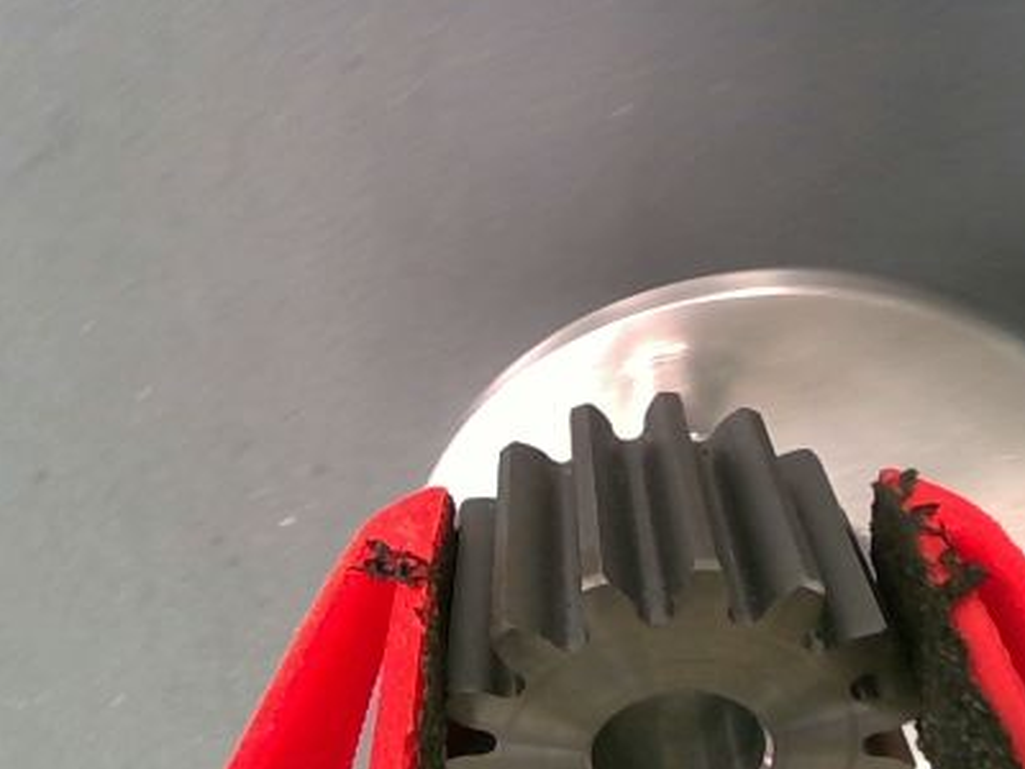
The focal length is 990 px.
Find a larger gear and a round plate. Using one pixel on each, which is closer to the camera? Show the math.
Larger gear: at (677, 695), depth: about 8.3 cm
Round plate: at (864, 372), depth: about 15.9 cm
Depths: 8.3 < 15.9
Closer to the camera: larger gear
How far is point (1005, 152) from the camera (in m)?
0.150
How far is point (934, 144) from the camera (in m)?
0.150
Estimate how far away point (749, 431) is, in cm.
9.4
